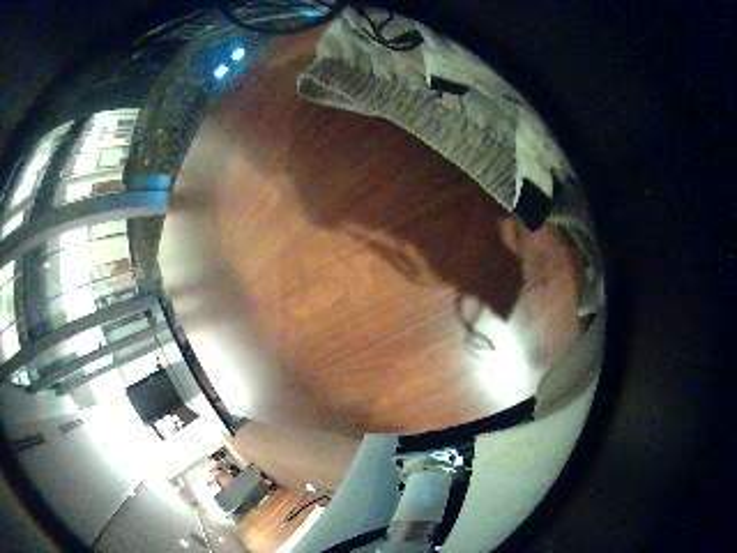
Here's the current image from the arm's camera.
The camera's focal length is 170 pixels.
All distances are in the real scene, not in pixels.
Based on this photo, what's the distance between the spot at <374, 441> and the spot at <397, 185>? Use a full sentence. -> Measured point to point, the spot at <374, 441> and the spot at <397, 185> are 1238 millimetres apart.
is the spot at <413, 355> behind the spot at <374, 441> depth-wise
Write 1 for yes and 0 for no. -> 0
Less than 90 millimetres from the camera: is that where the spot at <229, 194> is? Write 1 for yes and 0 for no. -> 0
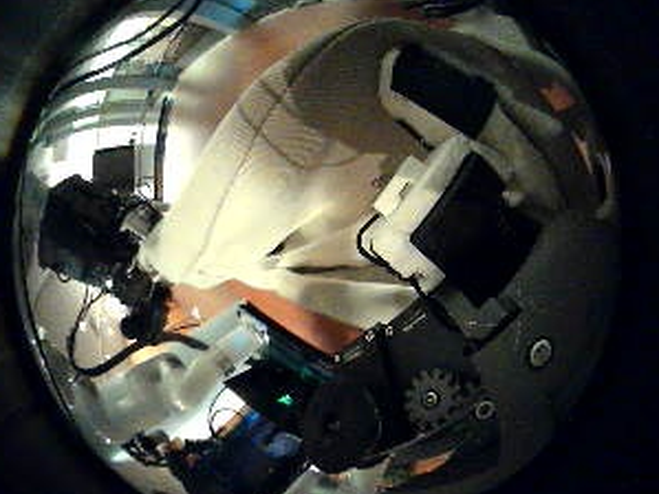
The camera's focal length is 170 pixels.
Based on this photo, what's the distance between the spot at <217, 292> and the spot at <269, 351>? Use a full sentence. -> Measured point to point, the spot at <217, 292> and the spot at <269, 351> are 2084 millimetres apart.
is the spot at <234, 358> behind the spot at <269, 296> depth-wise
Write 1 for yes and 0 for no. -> 1
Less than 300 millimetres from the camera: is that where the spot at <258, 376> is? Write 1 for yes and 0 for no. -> 0
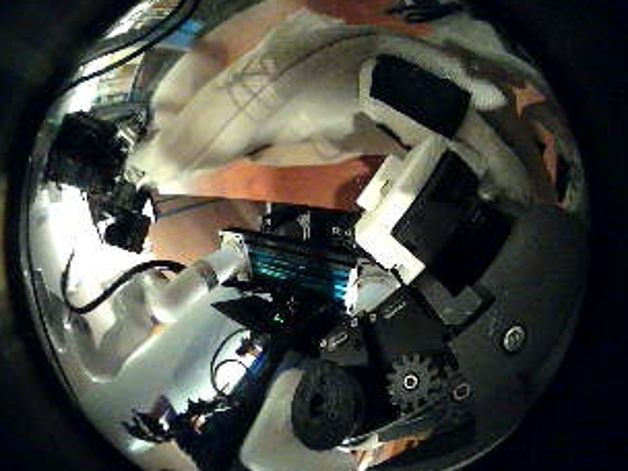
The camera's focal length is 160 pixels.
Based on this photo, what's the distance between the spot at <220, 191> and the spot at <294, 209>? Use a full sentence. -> Measured point to point, the spot at <220, 191> and the spot at <294, 209> are 308 millimetres apart.
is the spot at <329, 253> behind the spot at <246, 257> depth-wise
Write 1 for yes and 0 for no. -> 0
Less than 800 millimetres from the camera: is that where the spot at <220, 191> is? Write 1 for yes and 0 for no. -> 1
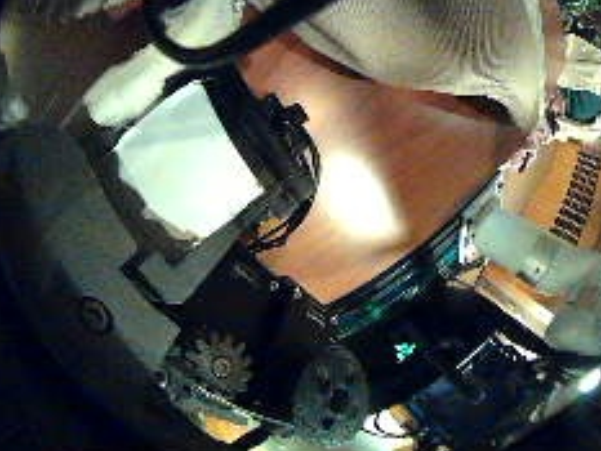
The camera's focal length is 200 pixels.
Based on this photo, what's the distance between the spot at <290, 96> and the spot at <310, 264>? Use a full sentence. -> Measured point to point, the spot at <290, 96> and the spot at <310, 264> are 96 millimetres apart.
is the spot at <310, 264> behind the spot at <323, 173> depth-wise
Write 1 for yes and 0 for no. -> 1
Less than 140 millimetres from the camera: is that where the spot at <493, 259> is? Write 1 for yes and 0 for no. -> 0
